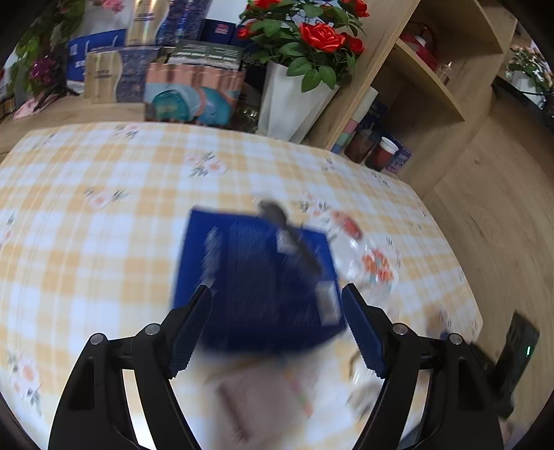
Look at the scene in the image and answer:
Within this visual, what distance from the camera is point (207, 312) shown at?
0.10 m

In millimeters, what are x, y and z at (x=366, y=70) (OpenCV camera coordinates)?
(198, -344, 333)

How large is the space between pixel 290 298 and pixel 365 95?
49.9 cm

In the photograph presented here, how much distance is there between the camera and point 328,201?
36.0 cm

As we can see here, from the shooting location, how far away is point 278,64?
0.34 metres

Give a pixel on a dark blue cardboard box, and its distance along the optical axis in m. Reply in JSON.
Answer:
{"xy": [256, 277], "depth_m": 0.177}

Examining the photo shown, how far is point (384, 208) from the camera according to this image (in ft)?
1.44

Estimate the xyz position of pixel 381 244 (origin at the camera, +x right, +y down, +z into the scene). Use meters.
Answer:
(0.188, 0.025, 0.346)

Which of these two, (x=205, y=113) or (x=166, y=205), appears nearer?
(x=166, y=205)

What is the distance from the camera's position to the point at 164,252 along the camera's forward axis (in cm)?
19.8

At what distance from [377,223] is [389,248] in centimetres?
5.7

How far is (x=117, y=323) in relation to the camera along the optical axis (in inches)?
5.36

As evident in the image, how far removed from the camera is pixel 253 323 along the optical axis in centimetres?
14.9

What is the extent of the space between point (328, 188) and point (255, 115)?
331 mm

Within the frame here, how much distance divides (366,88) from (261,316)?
1.566 feet

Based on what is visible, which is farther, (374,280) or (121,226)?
(374,280)

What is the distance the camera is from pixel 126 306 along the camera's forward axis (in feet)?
0.49

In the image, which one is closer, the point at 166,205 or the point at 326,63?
the point at 166,205
